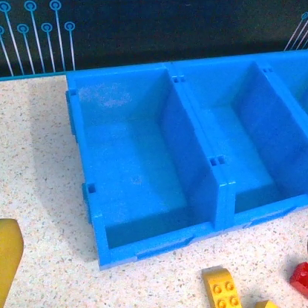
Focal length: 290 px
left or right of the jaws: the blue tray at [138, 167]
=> Left
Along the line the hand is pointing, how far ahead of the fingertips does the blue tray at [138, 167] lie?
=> 11.8 in
